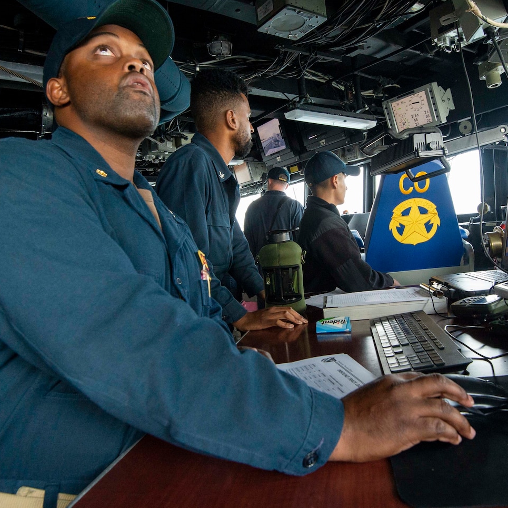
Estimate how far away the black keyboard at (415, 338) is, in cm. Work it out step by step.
Endpoints: (379, 359), (471, 359)
True size ≈ 21.1 cm
Apparent size = 471 - 379 = 92 px
Focal length ≈ 410 px
Distance from the camera = focal length × true size / apparent size = 410 × 21.1 / 92 = 94.0 cm
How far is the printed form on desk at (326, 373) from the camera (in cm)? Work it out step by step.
Endpoints: (276, 365), (375, 377)
True size ≈ 20.1 cm
Apparent size = √((375 - 276)² + (377 - 365)²) = 100 px
Distance from the camera = focal length × true size / apparent size = 410 × 20.1 / 100 = 82.4 cm
